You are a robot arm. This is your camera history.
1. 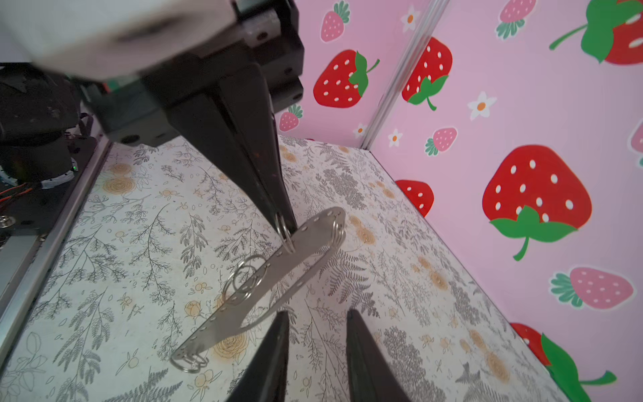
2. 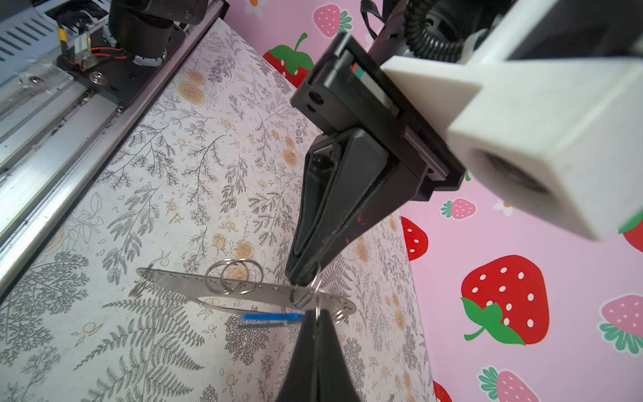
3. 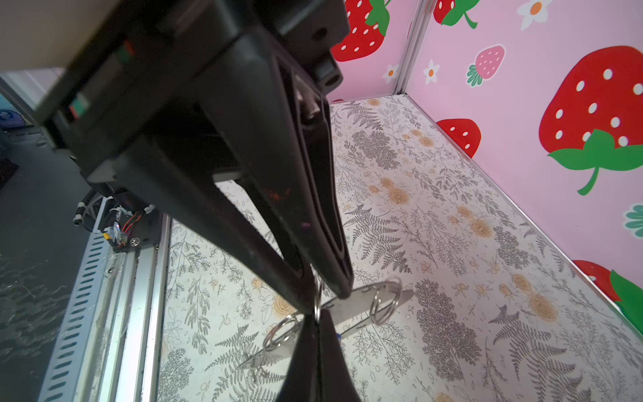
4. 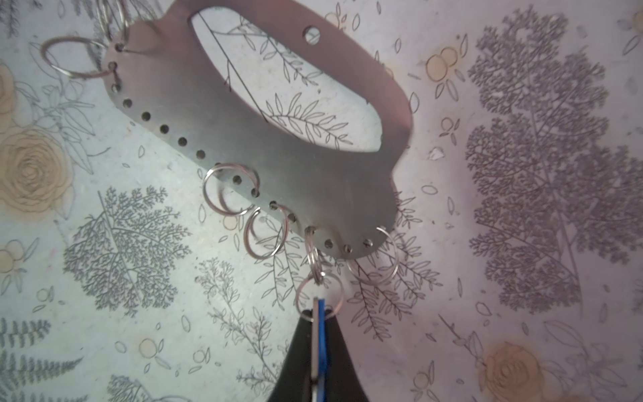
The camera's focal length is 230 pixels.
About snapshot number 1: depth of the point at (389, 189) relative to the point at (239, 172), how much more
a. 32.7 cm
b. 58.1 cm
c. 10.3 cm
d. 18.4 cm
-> b
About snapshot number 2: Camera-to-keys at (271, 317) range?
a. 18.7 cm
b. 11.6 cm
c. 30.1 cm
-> c
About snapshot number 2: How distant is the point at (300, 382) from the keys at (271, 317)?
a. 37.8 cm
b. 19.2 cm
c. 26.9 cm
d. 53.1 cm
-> c
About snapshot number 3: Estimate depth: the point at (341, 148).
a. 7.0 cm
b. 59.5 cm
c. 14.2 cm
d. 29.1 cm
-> b
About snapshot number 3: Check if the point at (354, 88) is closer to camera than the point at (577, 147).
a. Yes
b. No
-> b
